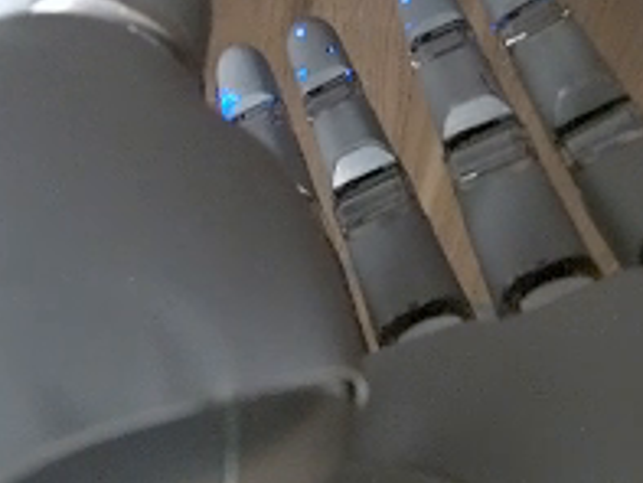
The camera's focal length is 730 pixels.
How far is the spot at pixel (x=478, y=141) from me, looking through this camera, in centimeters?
Somewhere near 12.2 cm.
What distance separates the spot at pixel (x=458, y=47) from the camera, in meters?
Roughly 0.137 m.
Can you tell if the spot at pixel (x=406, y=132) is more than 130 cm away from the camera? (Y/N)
N.
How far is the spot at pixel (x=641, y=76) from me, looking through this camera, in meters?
Around 0.486 m.
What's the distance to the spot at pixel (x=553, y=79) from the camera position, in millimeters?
The depth is 119 mm.
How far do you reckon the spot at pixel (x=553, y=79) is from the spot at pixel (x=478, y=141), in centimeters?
About 1.6 cm apart.
